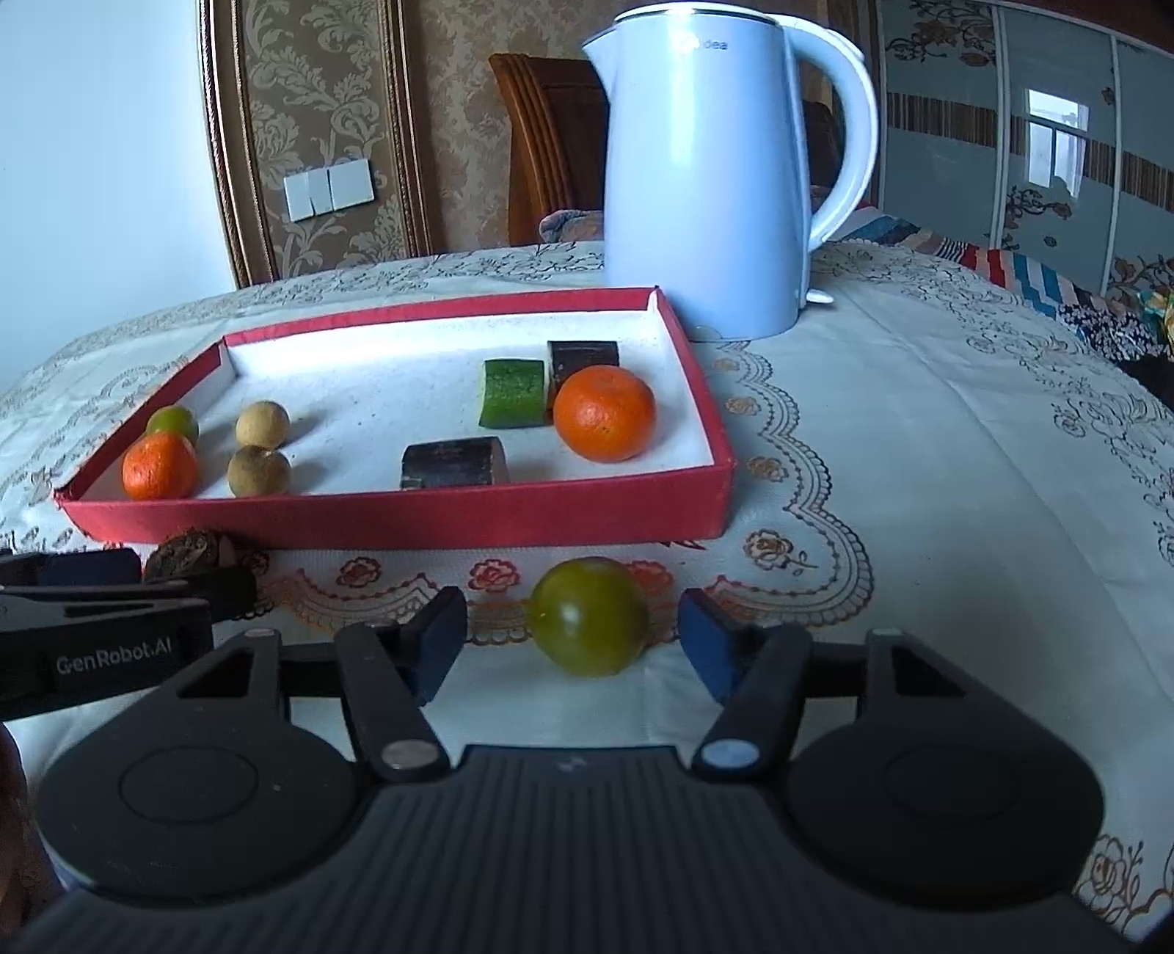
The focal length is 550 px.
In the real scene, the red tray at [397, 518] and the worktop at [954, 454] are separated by 25.4 centimeters, point to point.
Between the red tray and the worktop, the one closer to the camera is the red tray.
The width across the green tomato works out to 3.2 centimeters.
